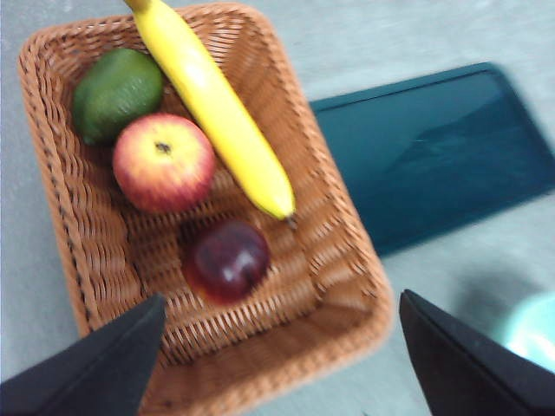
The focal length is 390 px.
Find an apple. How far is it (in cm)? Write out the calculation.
Location: (165, 160)
Opposite edges: (113, 162), (214, 162)
Span in the image = 214 - 113 = 101 px
Actual span ≈ 6.8 cm
Distance from the camera = focal length × actual span / span in the image = 390 × 6.8 / 101 = 26.3 cm
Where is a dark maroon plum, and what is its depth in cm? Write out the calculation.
Location: (228, 260)
Opposite edges: (199, 294), (256, 229)
Span in the image = √((256 - 199)² + (294 - 229)²) = 86 px
Actual span ≈ 5.7 cm
Distance from the camera = focal length × actual span / span in the image = 390 × 5.7 / 86 = 25.8 cm
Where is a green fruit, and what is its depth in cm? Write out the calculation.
Location: (120, 90)
Opposite edges: (73, 124), (154, 63)
Span in the image = √((154 - 73)² + (124 - 63)²) = 101 px
Actual span ≈ 7.5 cm
Distance from the camera = focal length × actual span / span in the image = 390 × 7.5 / 101 = 29.0 cm
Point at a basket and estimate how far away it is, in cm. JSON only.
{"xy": [318, 312], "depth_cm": 30.6}
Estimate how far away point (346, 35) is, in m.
0.430
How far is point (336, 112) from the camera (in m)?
0.390
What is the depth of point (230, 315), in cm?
30.0
